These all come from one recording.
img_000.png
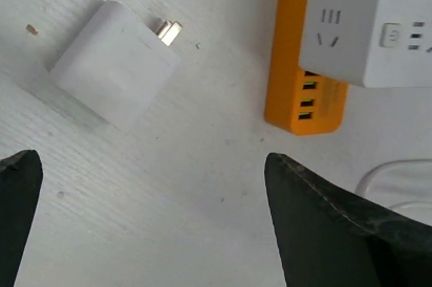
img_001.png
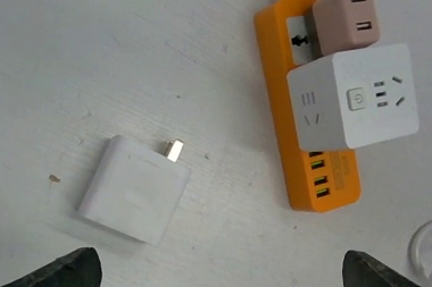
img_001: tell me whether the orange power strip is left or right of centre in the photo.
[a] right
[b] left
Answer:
a
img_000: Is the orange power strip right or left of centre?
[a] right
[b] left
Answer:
a
